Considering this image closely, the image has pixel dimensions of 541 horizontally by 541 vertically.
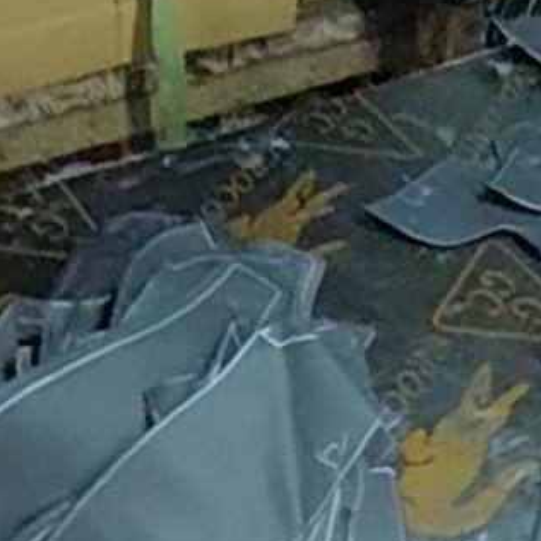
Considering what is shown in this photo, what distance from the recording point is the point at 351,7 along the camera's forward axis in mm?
1308

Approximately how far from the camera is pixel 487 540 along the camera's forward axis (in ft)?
1.64

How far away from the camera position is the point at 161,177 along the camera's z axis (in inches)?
25.93

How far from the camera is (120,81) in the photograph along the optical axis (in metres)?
1.20

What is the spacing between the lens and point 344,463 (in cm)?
47.4

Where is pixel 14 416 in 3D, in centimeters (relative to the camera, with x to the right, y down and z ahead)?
(-9.7, 5.6, 44.4)

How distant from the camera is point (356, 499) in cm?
47.7

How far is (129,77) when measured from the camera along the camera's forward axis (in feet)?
3.95

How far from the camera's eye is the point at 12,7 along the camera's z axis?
107.1 centimetres

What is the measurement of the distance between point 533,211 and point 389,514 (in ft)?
0.77

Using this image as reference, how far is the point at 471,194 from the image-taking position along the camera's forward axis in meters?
0.66

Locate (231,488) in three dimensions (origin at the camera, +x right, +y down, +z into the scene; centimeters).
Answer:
(-1.5, 8.3, 43.9)

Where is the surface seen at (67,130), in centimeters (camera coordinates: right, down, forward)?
(-21.0, -14.4, 121.9)

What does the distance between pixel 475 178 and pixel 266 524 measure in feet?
0.99

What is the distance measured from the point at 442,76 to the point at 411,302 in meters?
0.21

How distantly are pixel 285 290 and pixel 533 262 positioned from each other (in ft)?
0.51

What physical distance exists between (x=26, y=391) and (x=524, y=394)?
0.25 m

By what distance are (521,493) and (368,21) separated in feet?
2.93
